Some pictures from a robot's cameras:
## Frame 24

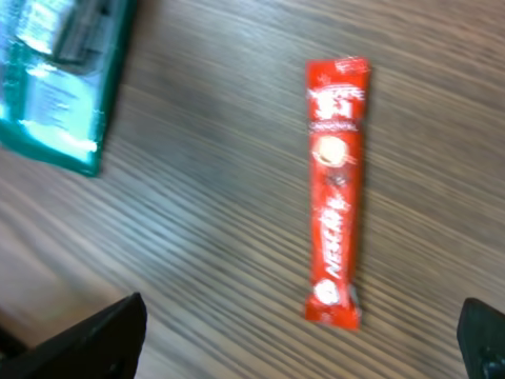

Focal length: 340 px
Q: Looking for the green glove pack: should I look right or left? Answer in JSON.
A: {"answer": "left"}
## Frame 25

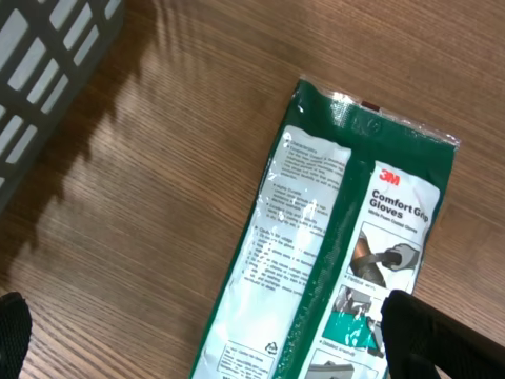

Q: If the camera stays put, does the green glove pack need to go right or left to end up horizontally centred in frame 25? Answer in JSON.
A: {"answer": "left"}
